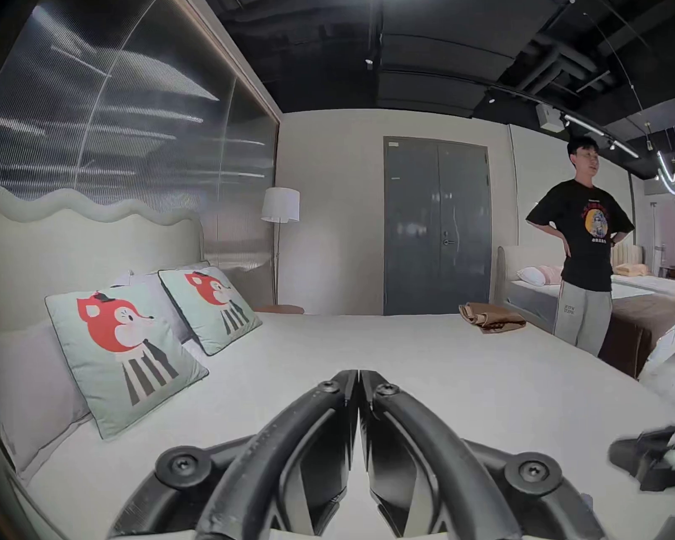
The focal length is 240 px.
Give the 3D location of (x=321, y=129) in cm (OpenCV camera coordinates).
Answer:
(-24.1, -183.0, 279.0)

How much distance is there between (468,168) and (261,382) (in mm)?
3224

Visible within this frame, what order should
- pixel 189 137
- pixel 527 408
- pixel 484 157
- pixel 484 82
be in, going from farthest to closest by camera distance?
pixel 484 157 > pixel 484 82 > pixel 189 137 > pixel 527 408

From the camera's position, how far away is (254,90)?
200.2 centimetres

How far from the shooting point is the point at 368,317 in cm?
128.4

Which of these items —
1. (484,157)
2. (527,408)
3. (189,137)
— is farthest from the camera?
(484,157)

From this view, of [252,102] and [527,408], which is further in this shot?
[252,102]

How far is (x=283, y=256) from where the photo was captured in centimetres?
297.0

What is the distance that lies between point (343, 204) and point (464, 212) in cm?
154.1

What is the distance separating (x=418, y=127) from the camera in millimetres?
2639

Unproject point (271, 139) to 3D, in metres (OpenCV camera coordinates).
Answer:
(-0.869, -1.649, 2.687)

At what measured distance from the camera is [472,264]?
275.0cm

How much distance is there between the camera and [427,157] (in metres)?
2.673

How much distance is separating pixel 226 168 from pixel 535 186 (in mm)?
3860

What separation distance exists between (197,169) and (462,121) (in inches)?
125.44

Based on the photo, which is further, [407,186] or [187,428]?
[407,186]

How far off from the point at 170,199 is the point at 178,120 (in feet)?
1.728

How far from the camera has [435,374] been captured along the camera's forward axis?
2.122ft

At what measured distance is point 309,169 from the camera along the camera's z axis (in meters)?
2.852

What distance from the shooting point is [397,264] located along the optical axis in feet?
9.368

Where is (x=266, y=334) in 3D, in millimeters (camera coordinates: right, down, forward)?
(-335, 295, 1057)

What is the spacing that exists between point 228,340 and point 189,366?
303mm
